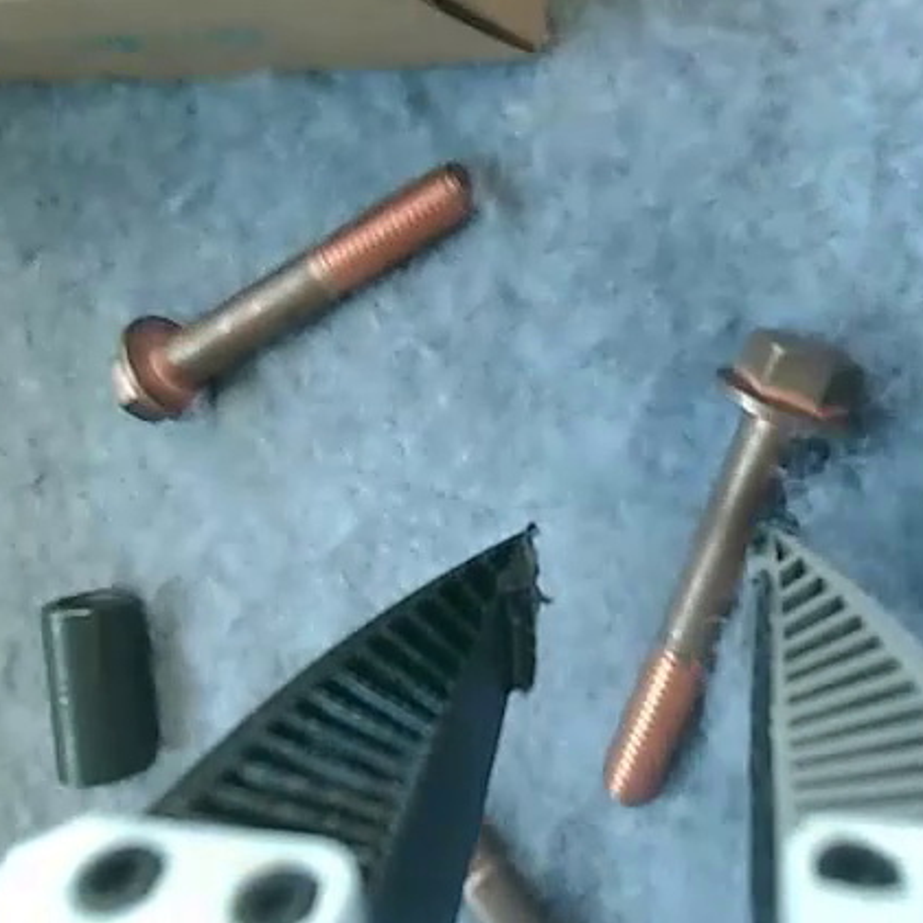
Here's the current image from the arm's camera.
Q: How big is the loose black sleeve near (99,682) along its longest side?
A. 0.036m
B. 0.011m
C. 0.020m
A: A
Q: What's the camera depth reading for the copper bolt near (718,544)?
A. 0.139m
B. 0.077m
A: A
Q: Give me the range from the camera to the loose black sleeve near (99,682).
A. 0.187m
B. 0.100m
A: A
